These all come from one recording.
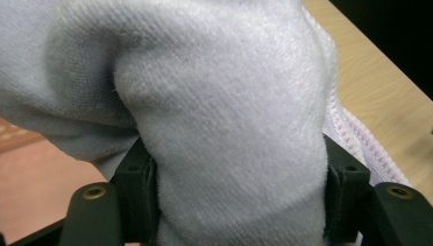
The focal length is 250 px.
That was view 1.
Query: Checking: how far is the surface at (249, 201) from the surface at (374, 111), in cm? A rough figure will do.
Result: 53 cm
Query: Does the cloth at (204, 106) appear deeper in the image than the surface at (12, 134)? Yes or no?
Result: no
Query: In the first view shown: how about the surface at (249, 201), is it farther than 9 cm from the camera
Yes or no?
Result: no
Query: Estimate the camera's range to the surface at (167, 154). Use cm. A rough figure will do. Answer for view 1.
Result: 7 cm
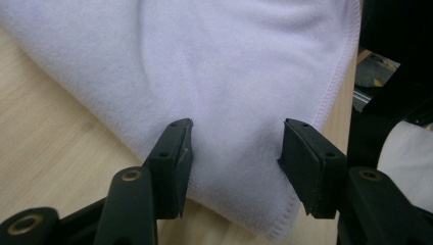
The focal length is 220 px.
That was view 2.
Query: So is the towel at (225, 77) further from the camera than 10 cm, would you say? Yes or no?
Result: yes
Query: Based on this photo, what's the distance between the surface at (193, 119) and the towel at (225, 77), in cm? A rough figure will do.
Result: 4 cm
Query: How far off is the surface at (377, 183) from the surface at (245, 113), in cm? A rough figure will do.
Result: 8 cm
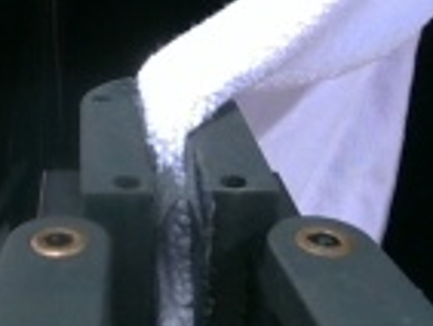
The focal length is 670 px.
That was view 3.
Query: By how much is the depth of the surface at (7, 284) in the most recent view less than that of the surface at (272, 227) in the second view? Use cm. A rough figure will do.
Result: 3 cm
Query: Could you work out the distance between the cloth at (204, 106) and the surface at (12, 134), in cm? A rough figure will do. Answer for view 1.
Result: 31 cm
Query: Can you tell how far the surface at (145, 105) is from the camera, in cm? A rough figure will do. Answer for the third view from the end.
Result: 7 cm
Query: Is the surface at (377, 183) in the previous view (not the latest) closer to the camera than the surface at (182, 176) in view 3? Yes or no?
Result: yes
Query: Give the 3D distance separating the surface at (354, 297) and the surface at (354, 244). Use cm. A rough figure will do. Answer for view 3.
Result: 1 cm
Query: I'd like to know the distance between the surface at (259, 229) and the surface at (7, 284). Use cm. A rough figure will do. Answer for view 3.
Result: 3 cm
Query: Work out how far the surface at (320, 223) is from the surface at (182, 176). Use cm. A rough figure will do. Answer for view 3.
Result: 2 cm
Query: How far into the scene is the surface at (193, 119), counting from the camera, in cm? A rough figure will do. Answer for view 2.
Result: 12 cm
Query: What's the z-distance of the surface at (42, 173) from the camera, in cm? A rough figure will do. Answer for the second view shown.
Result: 11 cm
